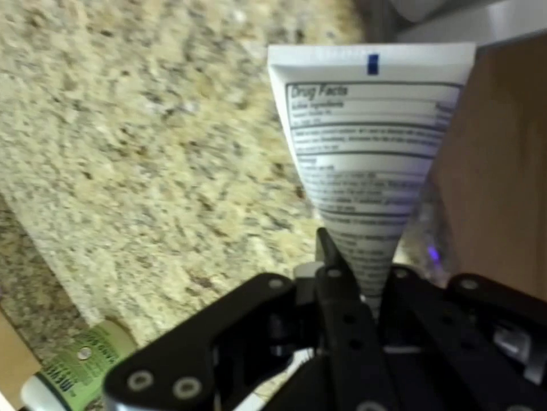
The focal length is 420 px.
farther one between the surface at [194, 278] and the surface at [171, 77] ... The surface at [194, 278].
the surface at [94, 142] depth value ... 335 mm.
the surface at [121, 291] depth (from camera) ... 478 mm.
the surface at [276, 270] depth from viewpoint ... 273 mm.
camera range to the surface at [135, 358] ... 90 mm.
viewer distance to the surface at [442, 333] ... 93 mm.
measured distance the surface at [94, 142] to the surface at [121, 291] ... 209 mm.
